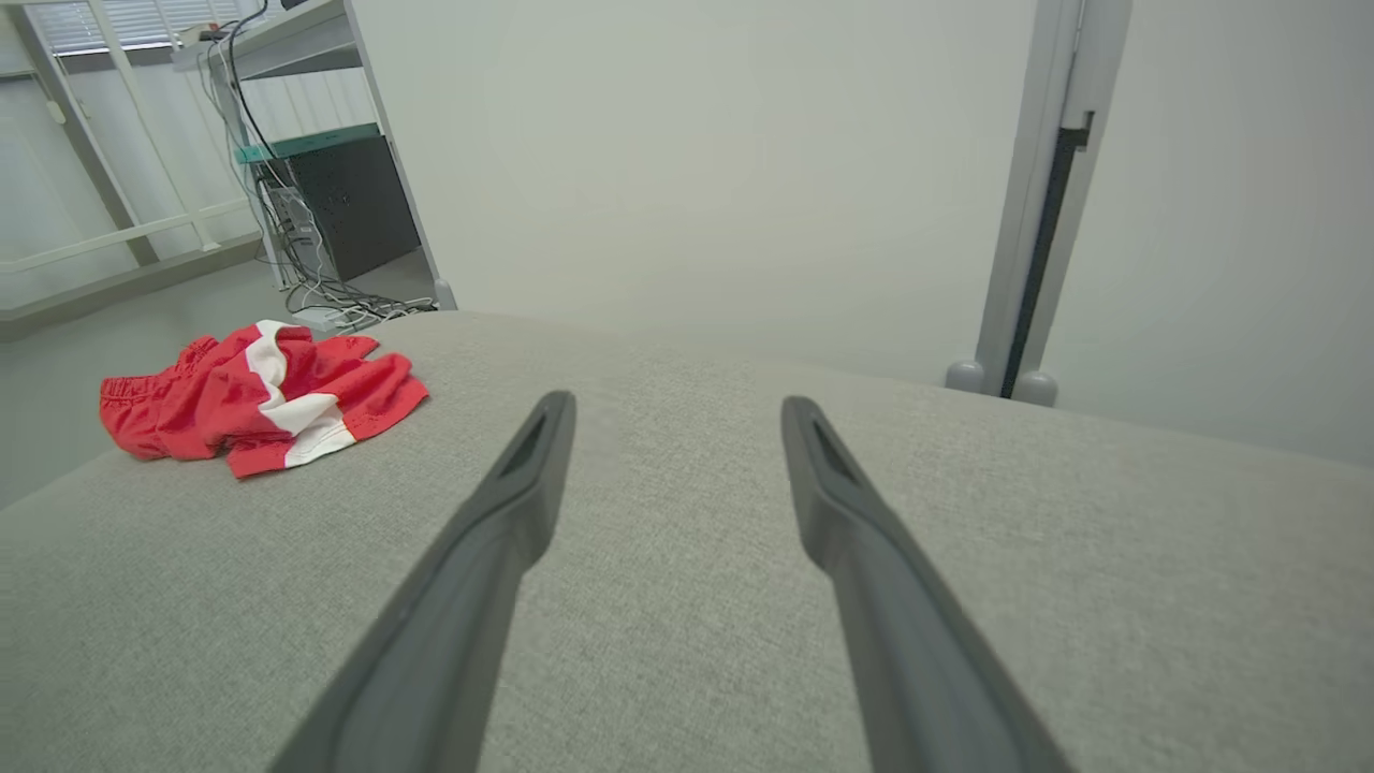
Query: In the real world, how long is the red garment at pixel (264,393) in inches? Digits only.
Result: 8.7
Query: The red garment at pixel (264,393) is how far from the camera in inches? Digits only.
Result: 13.8
